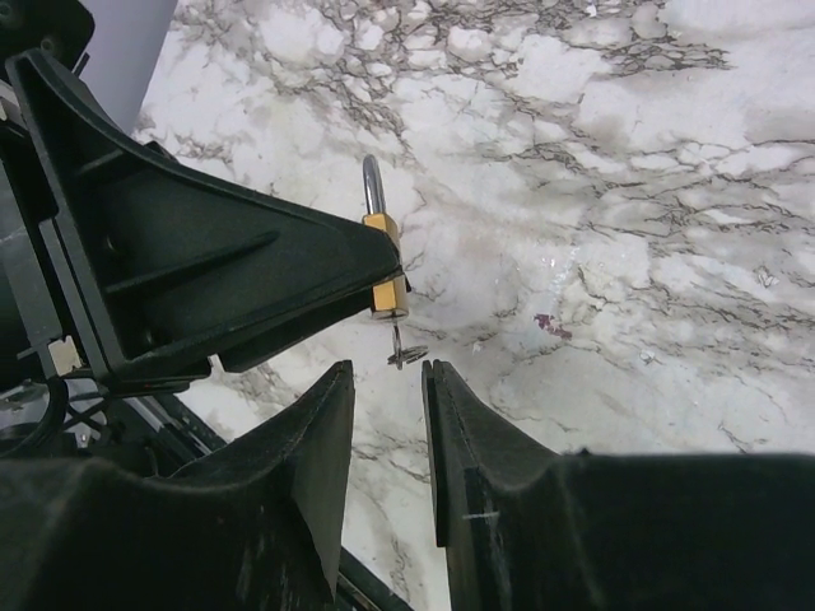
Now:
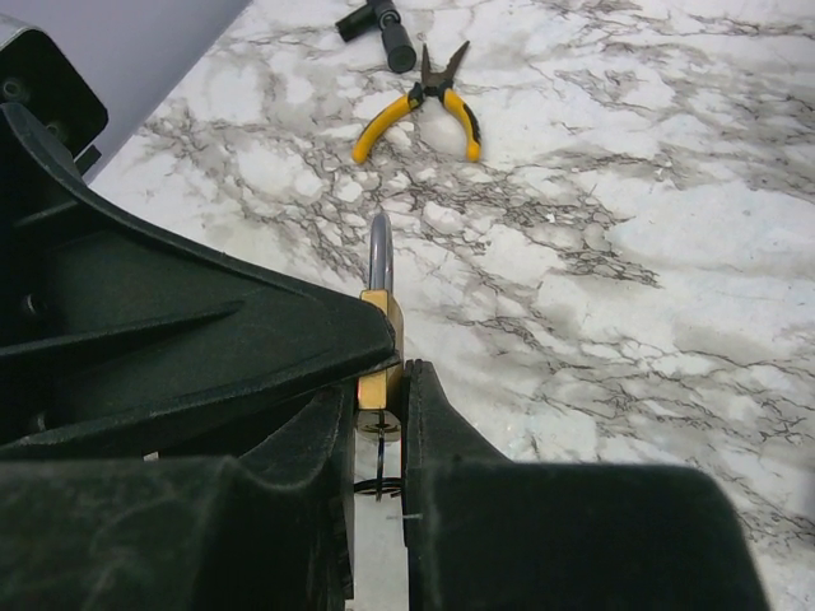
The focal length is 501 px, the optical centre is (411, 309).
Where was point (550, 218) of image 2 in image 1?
[591, 11]
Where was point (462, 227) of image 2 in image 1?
[491, 48]
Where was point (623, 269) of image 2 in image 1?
[682, 55]
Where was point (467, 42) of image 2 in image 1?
out of view
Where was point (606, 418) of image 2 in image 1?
[660, 236]
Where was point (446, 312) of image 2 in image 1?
[481, 150]
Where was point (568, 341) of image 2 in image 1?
[615, 158]
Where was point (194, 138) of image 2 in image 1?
[218, 19]
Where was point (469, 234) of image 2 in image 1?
[499, 56]
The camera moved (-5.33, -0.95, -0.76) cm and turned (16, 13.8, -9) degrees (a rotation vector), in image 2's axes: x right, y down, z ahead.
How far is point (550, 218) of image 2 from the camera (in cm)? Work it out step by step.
In image 1: (591, 11)
Lens distortion: small
With the camera's turn undone = (591, 11) rotated by (-16, -13.8, 9) degrees = (479, 205)
Parallax in x = 479 − 550 = -71 px
Pixels from centre = 479 − 411 = 68 px
Depth = (focal length × move right − pixels from centre × move ahead) / parallax = (501 × (-5.33) − 68 × (-0.76)) / (-71) = (-2670.33 − (-51.68)) / (-71) = -2618.65 / (-71) = 36.9 cm
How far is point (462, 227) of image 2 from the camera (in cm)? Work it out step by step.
In image 1: (491, 48)
Lens distortion: small
With the camera's turn undone = (491, 48) rotated by (-16, -13.8, 9) degrees = (393, 214)
Parallax in x = 393 − 462 = -69 px
Pixels from centre = 393 − 411 = -18 px
Depth = (focal length × move right − pixels from centre × move ahead) / parallax = (501 × (-5.33) − (-18) × (-0.76)) / (-69) = (-2670.33 − 13.68) / (-69) = -2684.01 / (-69) = 38.9 cm
